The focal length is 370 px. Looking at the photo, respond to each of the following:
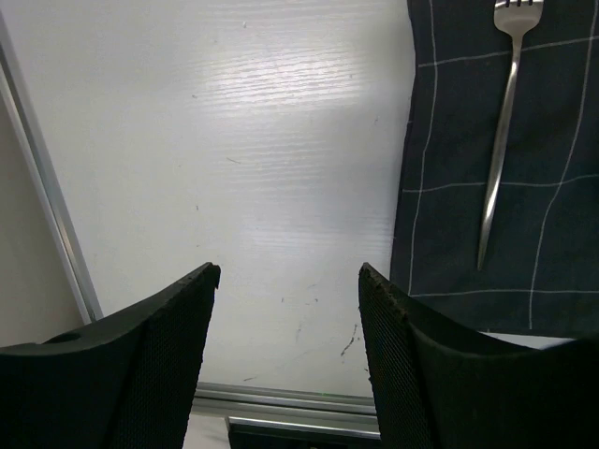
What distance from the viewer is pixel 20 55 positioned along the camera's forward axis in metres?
0.299

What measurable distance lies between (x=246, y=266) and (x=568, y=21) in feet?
0.944

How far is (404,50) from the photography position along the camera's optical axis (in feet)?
0.801

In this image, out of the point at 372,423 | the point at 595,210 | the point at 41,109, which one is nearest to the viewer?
the point at 595,210

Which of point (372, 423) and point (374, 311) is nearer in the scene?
point (374, 311)

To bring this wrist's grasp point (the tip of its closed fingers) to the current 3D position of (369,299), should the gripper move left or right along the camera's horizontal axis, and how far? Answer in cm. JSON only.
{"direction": "right", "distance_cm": 3.0}

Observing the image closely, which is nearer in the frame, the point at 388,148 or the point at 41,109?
the point at 388,148

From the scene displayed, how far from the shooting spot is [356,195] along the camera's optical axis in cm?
29.0

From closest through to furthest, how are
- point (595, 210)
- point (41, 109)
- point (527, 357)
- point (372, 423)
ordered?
point (527, 357), point (595, 210), point (41, 109), point (372, 423)

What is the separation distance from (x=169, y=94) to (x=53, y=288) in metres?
0.277

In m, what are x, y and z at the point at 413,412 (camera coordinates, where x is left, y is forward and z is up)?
(-0.024, 0.078, -0.039)

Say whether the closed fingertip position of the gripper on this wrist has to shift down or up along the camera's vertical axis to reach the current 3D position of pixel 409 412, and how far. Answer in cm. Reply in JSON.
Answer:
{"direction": "down", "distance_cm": 2.5}

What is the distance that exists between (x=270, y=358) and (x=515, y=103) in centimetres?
30.6

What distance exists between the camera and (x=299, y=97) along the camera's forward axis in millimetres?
270

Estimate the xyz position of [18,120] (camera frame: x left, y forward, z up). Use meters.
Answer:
(0.251, 0.324, 0.096)

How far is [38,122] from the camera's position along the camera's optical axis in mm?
320

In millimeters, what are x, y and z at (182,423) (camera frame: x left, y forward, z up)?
(36, 112, -60)

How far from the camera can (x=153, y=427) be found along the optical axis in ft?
0.294

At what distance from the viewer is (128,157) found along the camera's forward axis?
316 mm

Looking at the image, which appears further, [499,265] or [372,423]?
[372,423]

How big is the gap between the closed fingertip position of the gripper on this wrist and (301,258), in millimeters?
172

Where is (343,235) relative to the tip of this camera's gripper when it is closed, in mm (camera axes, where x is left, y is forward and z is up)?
(-42, 155, 11)

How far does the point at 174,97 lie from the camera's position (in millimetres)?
288

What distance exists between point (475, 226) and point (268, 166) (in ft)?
0.543

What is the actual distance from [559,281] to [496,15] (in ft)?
0.638

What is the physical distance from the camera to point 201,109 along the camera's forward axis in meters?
0.287

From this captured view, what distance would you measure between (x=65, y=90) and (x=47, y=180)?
0.309 ft
